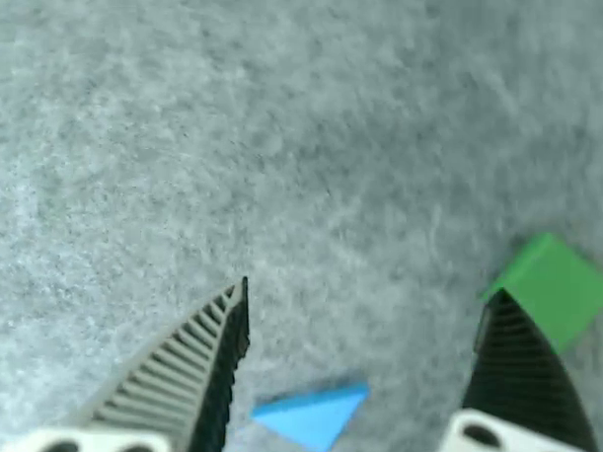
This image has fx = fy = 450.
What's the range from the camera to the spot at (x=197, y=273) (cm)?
16.0
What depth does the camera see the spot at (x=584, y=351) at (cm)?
17.5
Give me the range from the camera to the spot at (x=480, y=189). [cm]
16.0
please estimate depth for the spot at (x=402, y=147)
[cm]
15.6
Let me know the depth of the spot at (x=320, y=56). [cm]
14.8
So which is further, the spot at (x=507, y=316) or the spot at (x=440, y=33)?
spot at (x=440, y=33)
